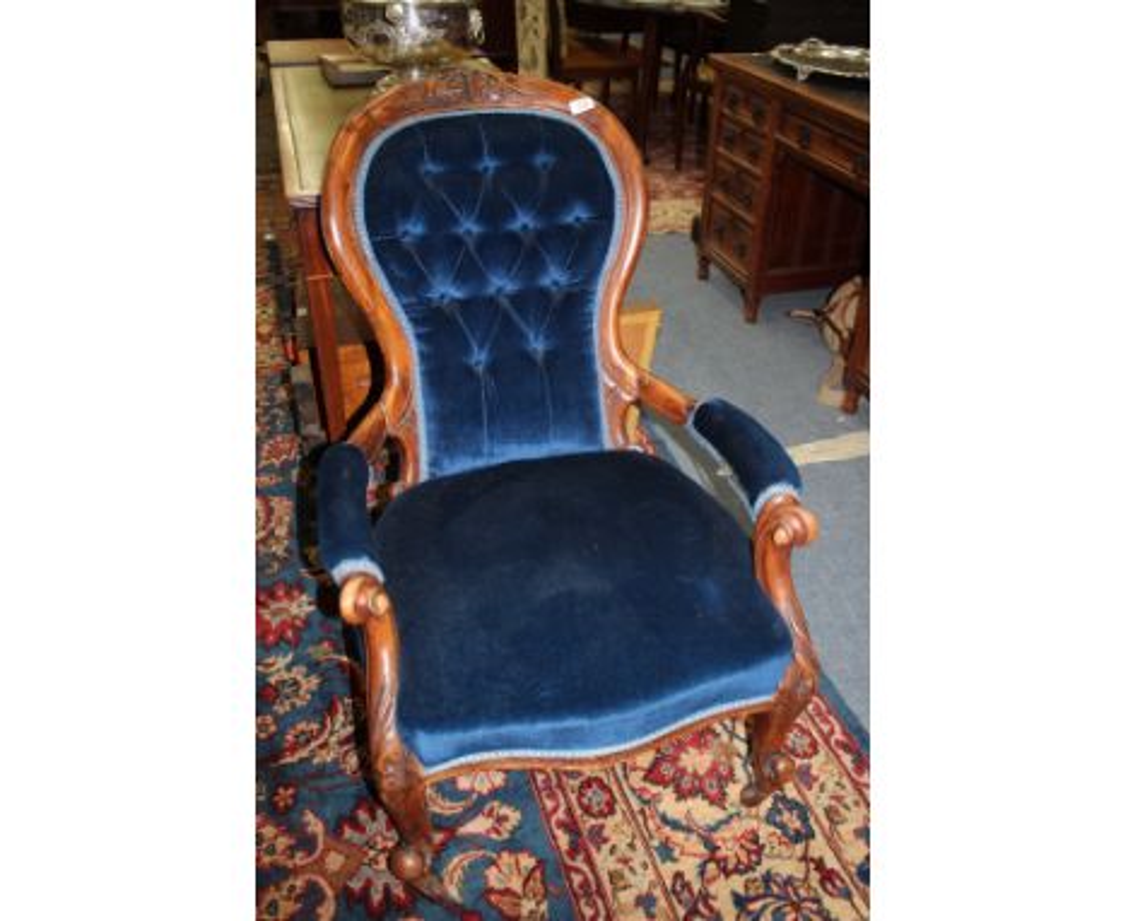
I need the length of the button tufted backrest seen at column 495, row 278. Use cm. around 53.4 centimeters
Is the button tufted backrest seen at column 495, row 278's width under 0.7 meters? yep
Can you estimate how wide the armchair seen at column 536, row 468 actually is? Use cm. around 63.2 centimeters
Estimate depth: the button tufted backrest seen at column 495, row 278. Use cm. around 174.2 centimeters
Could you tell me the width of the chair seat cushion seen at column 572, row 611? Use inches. around 19.6 inches
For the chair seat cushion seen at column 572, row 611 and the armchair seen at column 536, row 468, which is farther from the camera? the armchair
